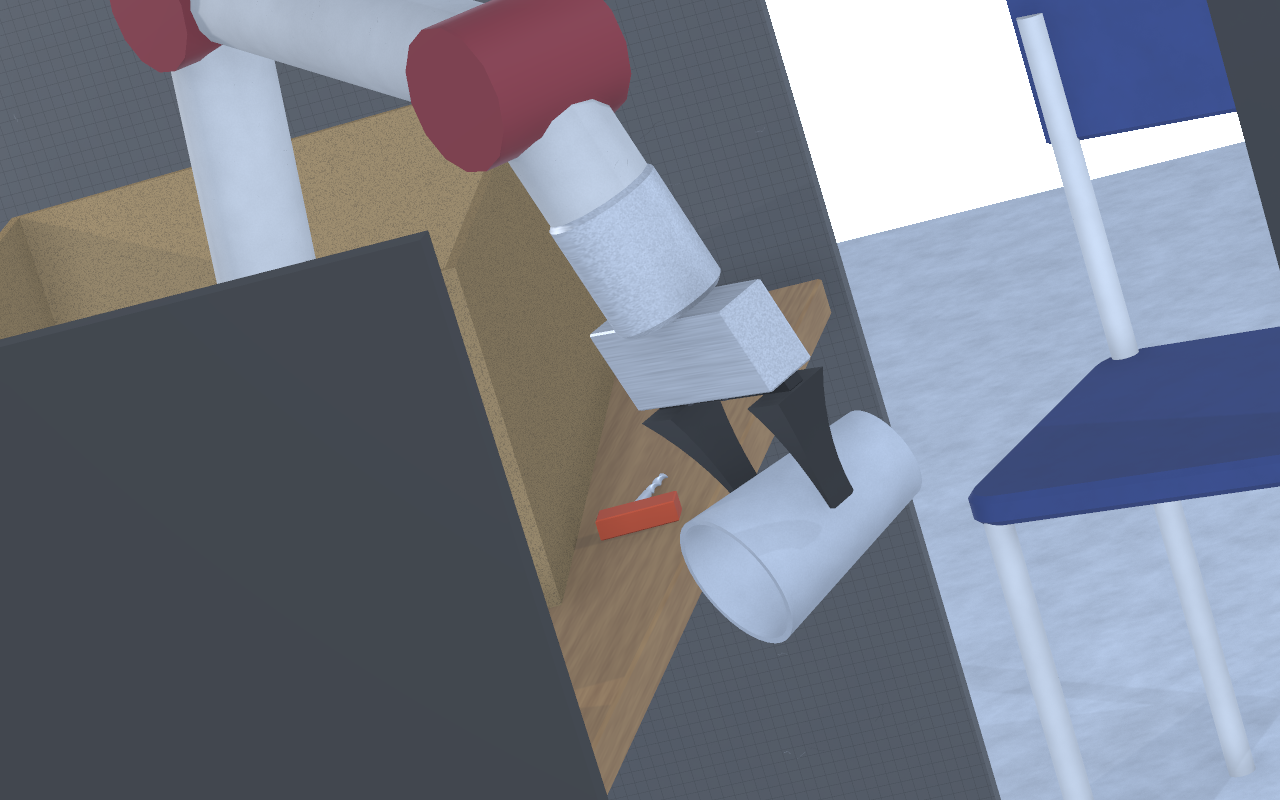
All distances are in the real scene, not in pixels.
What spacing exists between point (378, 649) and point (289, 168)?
26.8 centimetres

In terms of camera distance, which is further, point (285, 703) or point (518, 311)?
point (518, 311)

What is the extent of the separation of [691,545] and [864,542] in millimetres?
84

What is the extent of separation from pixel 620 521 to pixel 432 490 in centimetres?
48.9

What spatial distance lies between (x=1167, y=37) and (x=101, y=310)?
58.18 inches

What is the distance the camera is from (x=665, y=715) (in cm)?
363.9

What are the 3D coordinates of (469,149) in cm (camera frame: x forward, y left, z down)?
(221.3, 8.0, -11.8)

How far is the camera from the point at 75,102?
11.720ft

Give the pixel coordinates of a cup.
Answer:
(795,531)

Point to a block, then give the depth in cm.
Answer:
(638,515), 297.0 cm

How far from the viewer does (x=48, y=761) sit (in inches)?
101.52

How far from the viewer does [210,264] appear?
135.32 inches

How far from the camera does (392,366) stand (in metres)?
2.477

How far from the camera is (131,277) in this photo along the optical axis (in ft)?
11.296

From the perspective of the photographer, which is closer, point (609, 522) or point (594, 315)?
point (609, 522)

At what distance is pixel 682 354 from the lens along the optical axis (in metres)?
2.250

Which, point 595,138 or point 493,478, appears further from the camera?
point 493,478

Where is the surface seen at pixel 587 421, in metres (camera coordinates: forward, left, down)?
(3.186, 0.036, 0.015)

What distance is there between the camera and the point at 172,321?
249.0 cm
